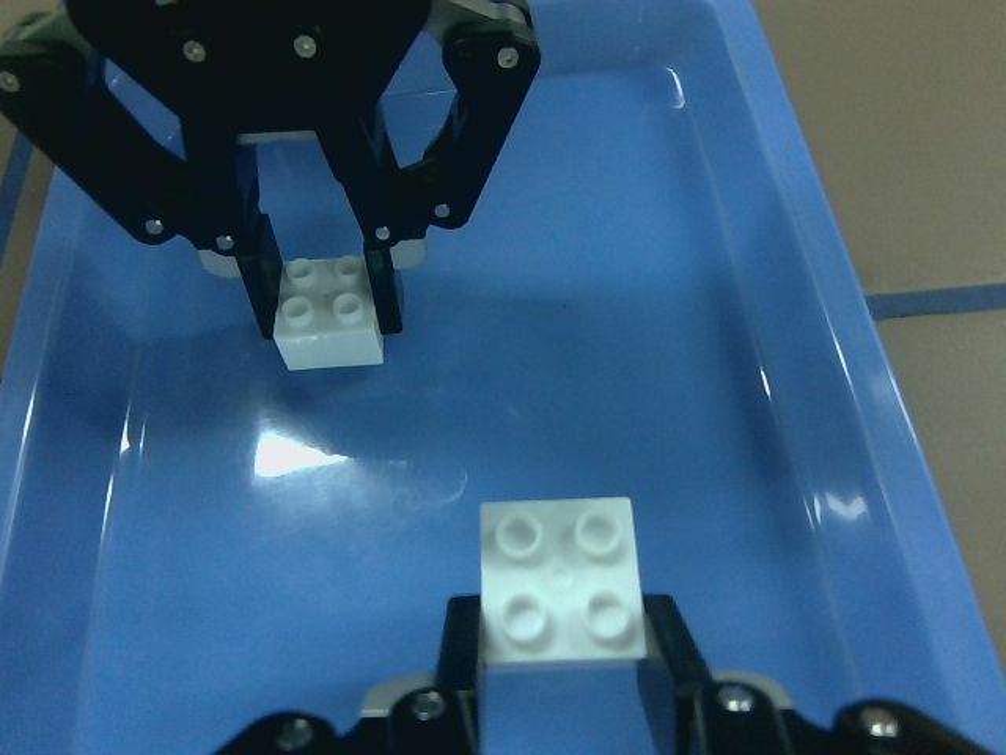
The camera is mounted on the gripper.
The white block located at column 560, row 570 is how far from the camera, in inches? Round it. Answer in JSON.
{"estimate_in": 6}
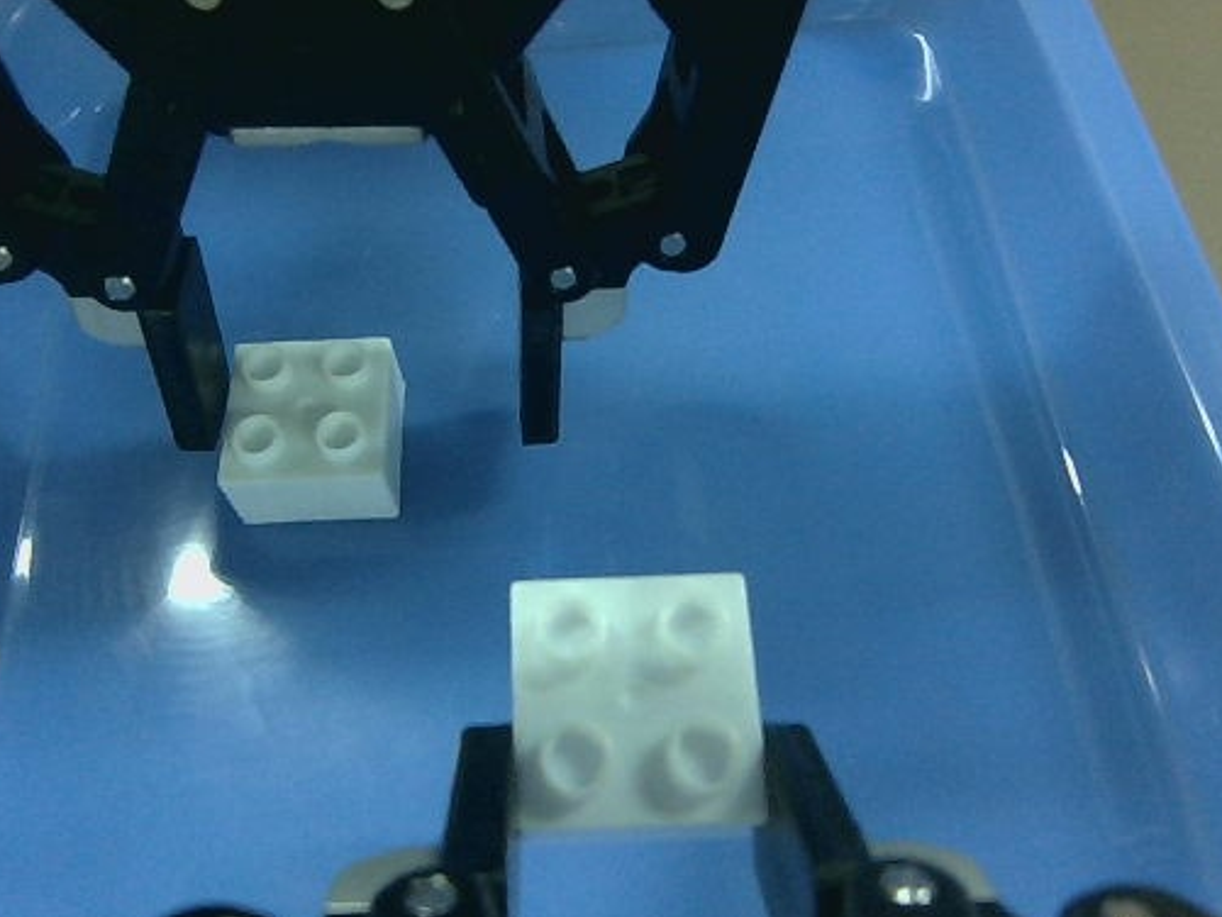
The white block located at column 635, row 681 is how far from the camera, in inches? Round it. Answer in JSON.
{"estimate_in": 6}
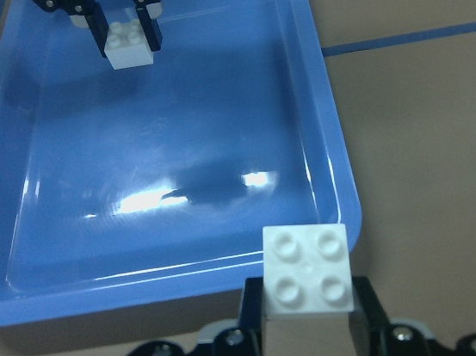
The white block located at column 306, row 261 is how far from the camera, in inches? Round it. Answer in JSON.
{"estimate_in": 6}
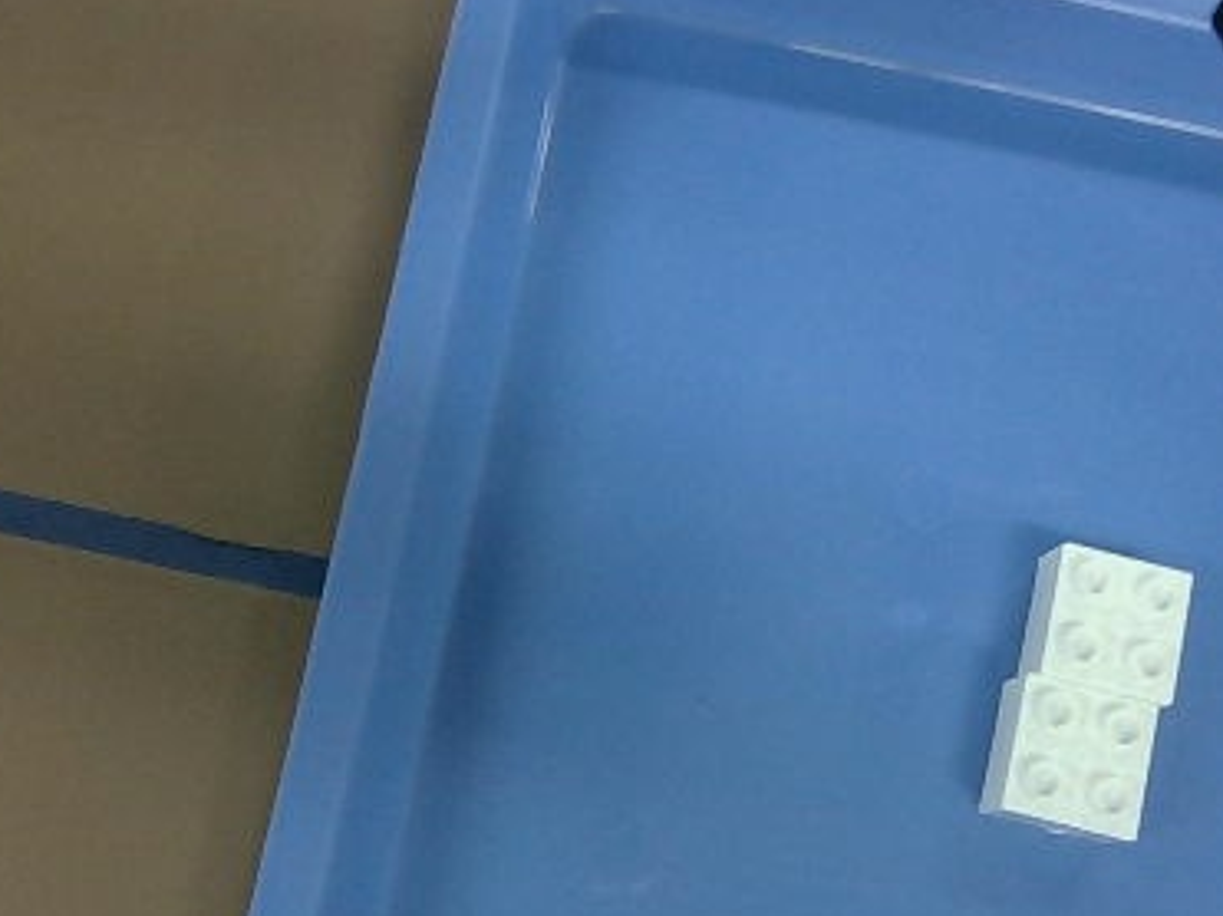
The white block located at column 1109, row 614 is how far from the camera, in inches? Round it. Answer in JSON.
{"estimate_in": 15}
